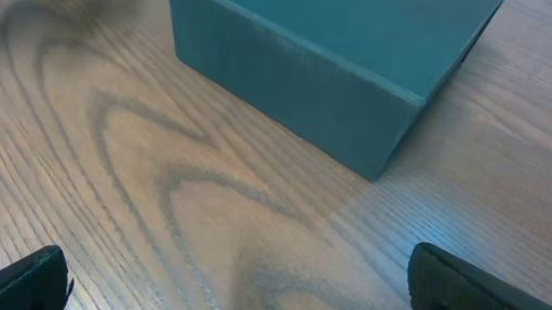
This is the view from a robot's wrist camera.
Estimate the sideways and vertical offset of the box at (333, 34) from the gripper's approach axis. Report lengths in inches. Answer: 2.4in to the right, then 1.7in up
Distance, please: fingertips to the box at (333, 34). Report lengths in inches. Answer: about 6.8in
